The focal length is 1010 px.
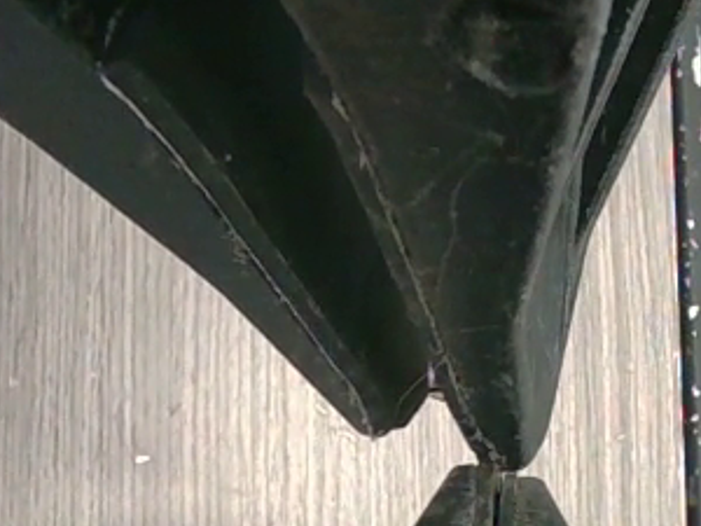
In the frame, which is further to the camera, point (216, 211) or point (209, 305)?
point (209, 305)

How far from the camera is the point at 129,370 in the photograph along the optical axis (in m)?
0.275

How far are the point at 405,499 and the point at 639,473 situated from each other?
82mm

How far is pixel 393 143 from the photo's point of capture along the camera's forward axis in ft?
0.222

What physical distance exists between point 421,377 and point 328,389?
0.020 m

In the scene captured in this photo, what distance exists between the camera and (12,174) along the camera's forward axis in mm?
277

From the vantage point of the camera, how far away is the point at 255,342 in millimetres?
287

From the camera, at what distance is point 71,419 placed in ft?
0.880

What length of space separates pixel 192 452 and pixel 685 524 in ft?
0.535

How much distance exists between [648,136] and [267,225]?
0.277 metres

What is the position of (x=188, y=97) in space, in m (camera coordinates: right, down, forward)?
(-0.012, -0.012, 0.081)

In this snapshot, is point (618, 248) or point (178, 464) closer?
point (178, 464)

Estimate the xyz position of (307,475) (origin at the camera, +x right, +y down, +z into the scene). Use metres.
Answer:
(-0.012, 0.060, 0.283)

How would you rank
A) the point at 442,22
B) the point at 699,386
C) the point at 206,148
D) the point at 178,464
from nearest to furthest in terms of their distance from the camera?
the point at 442,22, the point at 206,148, the point at 178,464, the point at 699,386

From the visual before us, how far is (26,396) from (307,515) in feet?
0.258

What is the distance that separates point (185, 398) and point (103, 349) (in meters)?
0.024

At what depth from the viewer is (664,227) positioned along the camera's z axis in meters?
0.338

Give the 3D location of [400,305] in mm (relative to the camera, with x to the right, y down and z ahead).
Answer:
(6, 5, 123)

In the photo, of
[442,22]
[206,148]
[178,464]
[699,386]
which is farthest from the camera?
[699,386]

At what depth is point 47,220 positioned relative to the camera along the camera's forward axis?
0.910ft

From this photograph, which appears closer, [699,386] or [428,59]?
[428,59]

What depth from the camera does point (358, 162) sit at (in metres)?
0.077

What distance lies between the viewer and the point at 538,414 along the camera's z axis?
0.113 metres
